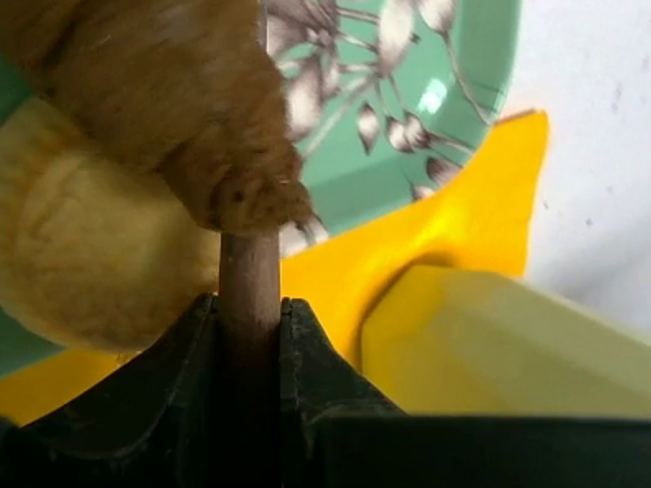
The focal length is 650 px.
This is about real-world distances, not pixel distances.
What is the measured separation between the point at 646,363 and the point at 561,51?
0.478ft

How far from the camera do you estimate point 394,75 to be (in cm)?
22.0

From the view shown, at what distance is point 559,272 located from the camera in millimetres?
366

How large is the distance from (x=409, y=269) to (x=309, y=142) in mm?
84

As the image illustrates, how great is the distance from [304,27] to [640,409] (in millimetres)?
145

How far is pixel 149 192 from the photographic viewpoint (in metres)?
0.129

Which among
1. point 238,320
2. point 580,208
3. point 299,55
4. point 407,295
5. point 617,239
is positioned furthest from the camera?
point 617,239

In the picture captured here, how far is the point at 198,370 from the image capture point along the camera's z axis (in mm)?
99

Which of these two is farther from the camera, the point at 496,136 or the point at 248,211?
the point at 496,136

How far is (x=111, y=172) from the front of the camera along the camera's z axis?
0.410 ft

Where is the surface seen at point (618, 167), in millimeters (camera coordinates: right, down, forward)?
(160, -42, 365)

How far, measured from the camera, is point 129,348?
14.1cm

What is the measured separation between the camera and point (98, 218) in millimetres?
127

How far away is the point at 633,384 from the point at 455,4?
0.136 metres

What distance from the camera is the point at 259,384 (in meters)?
0.114

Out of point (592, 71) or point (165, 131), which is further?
point (592, 71)

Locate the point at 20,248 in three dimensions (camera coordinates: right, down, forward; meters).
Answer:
(-0.061, 0.001, 0.124)

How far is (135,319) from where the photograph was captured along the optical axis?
13.5 centimetres

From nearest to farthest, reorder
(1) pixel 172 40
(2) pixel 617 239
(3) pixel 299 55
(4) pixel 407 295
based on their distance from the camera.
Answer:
(1) pixel 172 40 < (3) pixel 299 55 < (4) pixel 407 295 < (2) pixel 617 239

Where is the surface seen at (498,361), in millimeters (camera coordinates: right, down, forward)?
(56, 39, 217)

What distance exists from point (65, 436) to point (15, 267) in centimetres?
6.9

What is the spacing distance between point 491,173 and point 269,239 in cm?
17.7
